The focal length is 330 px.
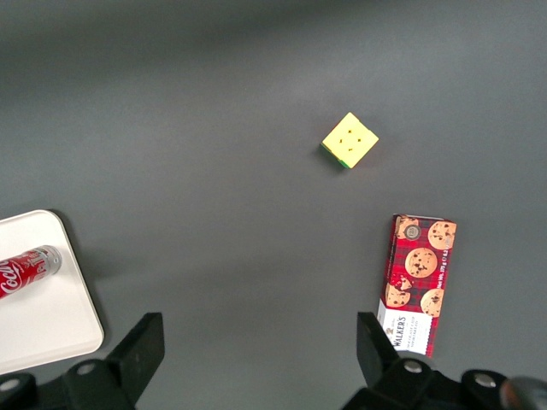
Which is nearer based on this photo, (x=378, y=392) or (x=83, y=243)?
(x=378, y=392)

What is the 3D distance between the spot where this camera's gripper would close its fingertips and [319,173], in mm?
393

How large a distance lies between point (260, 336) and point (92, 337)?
0.30 metres

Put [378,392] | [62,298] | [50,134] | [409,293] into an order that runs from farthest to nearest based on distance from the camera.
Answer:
[62,298] > [50,134] > [409,293] > [378,392]

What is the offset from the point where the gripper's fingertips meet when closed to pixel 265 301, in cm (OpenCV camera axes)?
(-1.1, 11.1, 40.8)

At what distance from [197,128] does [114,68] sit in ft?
0.53

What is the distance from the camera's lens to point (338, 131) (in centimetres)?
46.1

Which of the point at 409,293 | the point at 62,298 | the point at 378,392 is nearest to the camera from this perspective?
the point at 378,392

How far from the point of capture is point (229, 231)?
0.55 m

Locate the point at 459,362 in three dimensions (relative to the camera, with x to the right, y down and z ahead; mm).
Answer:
(313, 271, 561)

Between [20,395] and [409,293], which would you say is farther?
[409,293]

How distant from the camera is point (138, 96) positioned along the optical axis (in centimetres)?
52.4

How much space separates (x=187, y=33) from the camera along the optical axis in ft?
1.66

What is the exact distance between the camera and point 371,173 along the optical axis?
522mm

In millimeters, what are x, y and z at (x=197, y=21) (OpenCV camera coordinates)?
(-124, -282, 502)

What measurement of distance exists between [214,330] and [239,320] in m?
0.05

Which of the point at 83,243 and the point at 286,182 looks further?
the point at 83,243

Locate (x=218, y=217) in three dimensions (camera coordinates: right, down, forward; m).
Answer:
(-0.098, 0.020, 0.546)

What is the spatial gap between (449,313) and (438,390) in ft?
1.76

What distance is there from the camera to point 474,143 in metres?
0.51

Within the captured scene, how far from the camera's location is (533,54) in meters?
0.48

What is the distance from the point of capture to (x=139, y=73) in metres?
0.52

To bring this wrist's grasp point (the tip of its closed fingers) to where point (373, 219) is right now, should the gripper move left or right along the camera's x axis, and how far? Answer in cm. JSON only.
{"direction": "right", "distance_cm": 16.5}

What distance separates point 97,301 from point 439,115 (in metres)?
0.65

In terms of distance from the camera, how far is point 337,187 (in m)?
0.53

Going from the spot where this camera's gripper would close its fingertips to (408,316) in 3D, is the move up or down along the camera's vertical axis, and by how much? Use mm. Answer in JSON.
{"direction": "down", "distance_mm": 121}

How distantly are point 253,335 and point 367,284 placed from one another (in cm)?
21.6
